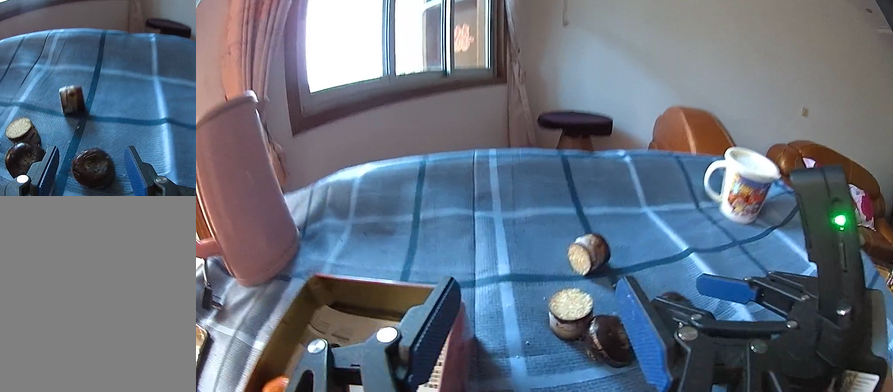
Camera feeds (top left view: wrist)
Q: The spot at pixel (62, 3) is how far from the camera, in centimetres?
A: It's about 122.3 centimetres away.
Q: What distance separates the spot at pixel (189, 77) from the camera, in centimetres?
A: 25.2 centimetres.
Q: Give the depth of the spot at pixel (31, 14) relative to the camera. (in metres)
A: Estimated at 1.060 metres.
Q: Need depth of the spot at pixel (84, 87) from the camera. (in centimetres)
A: 24.5 centimetres, roughly.
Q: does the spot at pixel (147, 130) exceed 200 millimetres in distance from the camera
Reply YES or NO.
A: NO
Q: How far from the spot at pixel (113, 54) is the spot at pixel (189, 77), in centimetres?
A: Looks like 15.2 centimetres.
